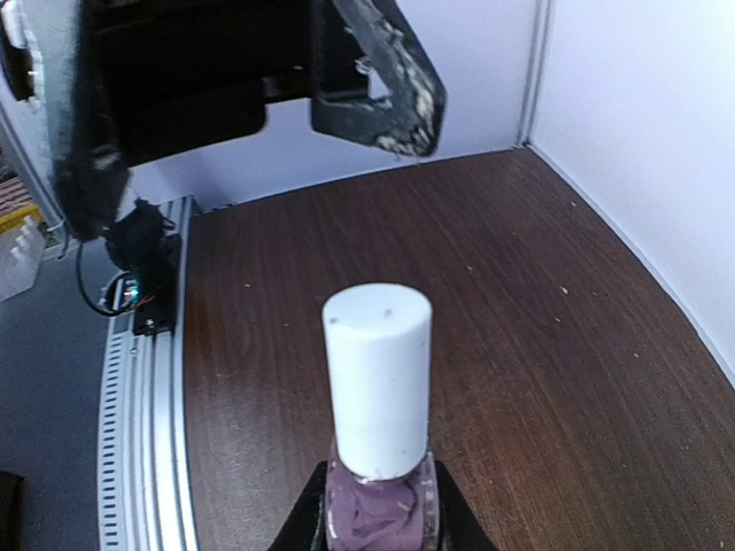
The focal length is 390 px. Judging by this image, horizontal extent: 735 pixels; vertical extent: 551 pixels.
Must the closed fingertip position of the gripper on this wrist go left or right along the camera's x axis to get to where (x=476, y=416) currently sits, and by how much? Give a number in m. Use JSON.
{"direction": "right", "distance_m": 0.111}

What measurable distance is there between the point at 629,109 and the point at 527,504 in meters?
0.597

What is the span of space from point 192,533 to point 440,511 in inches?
15.25

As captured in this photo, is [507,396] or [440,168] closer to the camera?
[507,396]

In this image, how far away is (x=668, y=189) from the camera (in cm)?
47.7

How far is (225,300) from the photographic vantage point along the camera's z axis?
52.2 cm

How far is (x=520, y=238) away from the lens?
58.2cm

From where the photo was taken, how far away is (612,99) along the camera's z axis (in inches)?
21.06

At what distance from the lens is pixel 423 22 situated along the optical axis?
0.577 meters

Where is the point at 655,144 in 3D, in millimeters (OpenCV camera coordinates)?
(444, -203, 480)

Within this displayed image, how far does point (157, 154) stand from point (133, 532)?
0.422 m

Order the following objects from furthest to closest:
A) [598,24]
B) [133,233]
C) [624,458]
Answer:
1. [598,24]
2. [133,233]
3. [624,458]

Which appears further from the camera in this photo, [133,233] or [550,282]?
[550,282]

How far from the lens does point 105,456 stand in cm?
36.1

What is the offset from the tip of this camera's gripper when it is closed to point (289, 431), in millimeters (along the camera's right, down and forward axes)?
(-92, 118, 304)

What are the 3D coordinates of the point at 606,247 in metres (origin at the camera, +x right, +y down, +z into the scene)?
(0.385, -0.042, 0.562)

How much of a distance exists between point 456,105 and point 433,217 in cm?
27.1

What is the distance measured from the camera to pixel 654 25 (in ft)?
1.300

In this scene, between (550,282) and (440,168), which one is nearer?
(550,282)

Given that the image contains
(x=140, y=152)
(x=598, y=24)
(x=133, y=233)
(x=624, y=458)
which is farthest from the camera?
(x=598, y=24)

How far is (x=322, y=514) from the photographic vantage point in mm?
68

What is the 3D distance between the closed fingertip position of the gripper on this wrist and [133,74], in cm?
13.7

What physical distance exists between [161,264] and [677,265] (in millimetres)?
797

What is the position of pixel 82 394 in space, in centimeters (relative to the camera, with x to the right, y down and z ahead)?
(-40.0, 16.7, 41.5)

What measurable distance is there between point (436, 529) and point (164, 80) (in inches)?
5.45

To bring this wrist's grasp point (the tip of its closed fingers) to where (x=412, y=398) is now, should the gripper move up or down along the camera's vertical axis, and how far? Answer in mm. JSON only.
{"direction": "up", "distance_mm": 35}

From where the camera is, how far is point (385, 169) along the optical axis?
0.719 m
